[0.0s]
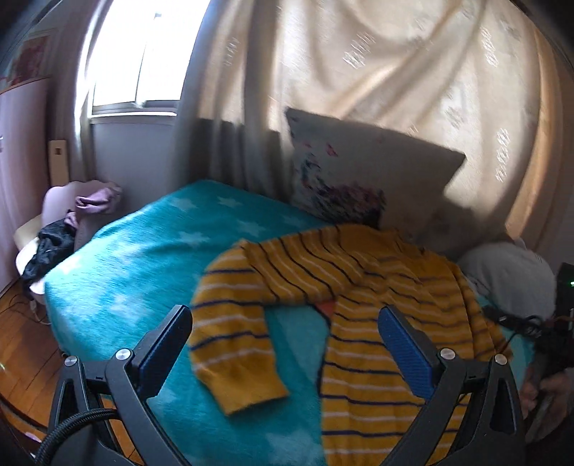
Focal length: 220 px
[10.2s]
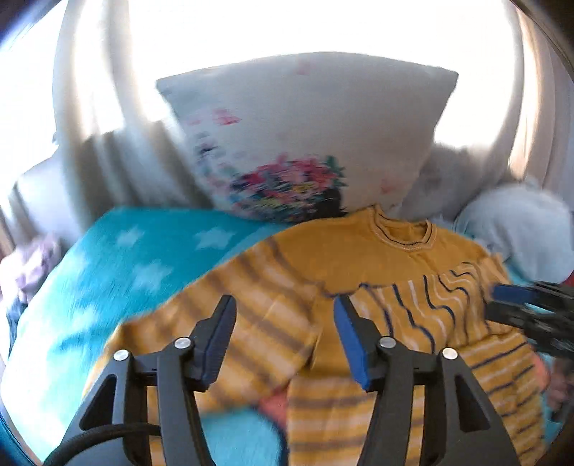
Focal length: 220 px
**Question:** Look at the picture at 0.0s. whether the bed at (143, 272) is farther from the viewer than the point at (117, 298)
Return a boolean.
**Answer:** True

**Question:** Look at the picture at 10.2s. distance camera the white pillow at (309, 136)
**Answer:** 8.6 inches

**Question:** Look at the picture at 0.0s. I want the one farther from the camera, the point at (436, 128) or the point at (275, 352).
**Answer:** The point at (436, 128)

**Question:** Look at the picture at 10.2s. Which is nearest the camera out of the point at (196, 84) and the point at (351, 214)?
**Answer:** The point at (196, 84)

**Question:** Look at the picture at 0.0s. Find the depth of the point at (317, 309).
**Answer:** 11.2 inches

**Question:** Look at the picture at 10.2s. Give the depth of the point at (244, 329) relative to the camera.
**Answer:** 7.6 inches

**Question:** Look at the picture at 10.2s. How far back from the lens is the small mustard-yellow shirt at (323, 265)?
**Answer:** 10.5 inches

